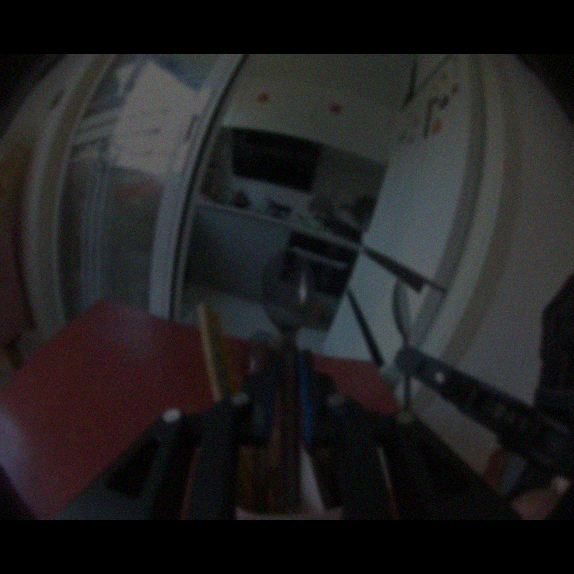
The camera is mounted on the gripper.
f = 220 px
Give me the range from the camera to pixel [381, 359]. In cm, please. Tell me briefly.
Roughly 64.7 centimeters.
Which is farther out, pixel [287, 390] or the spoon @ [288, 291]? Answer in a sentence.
I think the spoon @ [288, 291].
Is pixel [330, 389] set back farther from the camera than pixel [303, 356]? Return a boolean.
False
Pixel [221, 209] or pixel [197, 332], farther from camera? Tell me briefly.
Looks like pixel [221, 209].
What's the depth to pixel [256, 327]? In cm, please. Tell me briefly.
Estimated at 165.2 centimeters.
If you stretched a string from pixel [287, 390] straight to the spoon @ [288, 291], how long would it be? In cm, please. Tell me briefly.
Roughly 5.5 centimeters.
